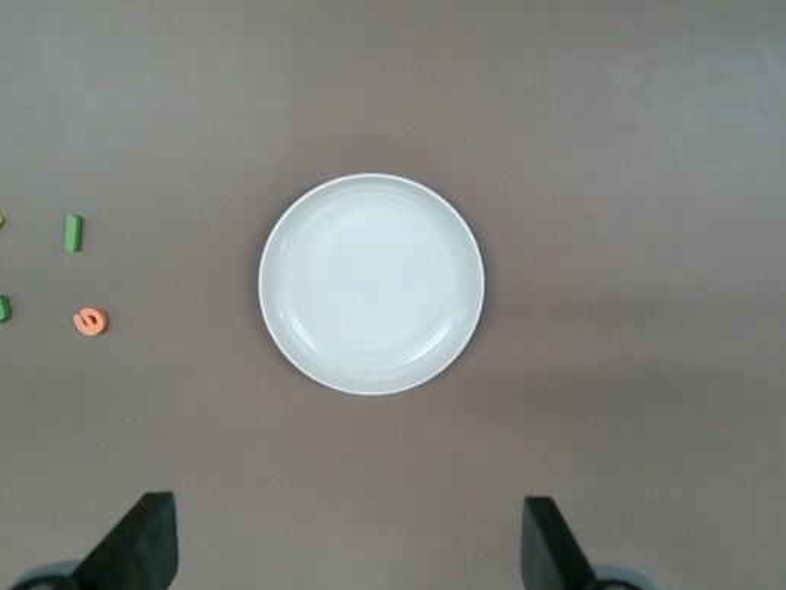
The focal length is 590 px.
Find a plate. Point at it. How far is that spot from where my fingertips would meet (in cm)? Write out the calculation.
Where the fingertips would meet: at (355, 509), depth ≈ 16.4 cm
Plate: at (370, 276), depth ≈ 53.8 cm
Forward = object depth - fingertip depth = 53.8 - 16.4 = 37.4 cm
Right of the fingertips ≈ -1.0 cm
Down from the fingertips ≈ -7.6 cm
Straight-line distance = √(forward² + right² + down²) = √(37.4² + (-1.0)² + (-7.6)²) = 38.2 cm
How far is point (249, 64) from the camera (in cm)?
50.0
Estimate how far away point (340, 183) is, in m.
0.503
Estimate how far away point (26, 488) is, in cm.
57.8
